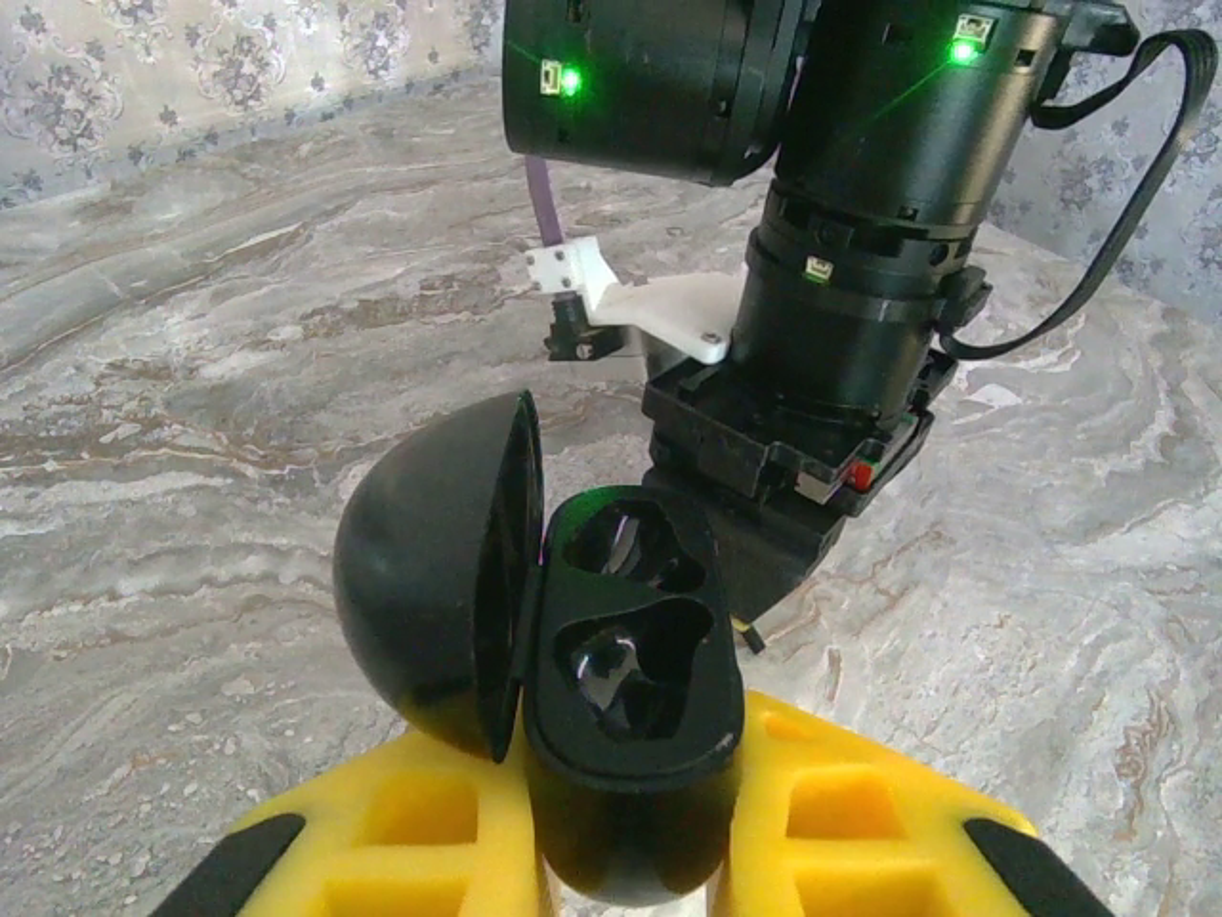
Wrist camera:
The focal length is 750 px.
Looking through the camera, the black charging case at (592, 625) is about 7.4 cm away.
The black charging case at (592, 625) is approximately 4.5 cm in width.
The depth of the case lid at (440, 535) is 6.3 cm.
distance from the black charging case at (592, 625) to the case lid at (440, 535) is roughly 2.0 cm
